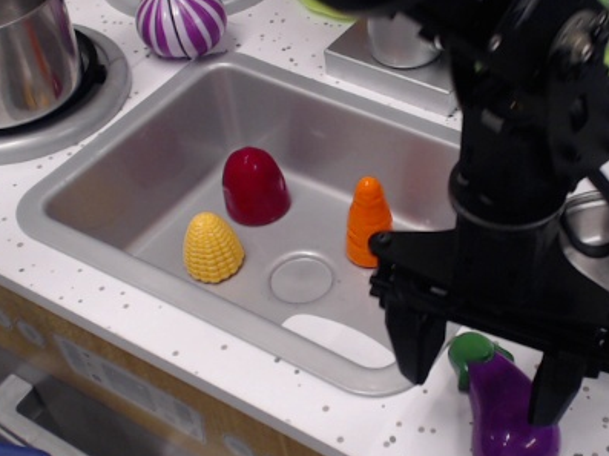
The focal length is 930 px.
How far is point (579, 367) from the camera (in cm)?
33.7
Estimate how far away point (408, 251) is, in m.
0.353
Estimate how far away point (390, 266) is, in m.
0.363
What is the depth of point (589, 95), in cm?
27.4
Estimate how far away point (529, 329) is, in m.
0.350
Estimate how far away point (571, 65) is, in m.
0.261
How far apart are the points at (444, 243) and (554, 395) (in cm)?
7.1
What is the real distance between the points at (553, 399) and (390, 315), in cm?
7.0
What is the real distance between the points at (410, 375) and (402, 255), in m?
0.061
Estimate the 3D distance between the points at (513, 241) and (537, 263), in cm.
2.1
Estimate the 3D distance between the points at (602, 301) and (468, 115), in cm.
9.0
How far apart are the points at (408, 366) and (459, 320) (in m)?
0.034
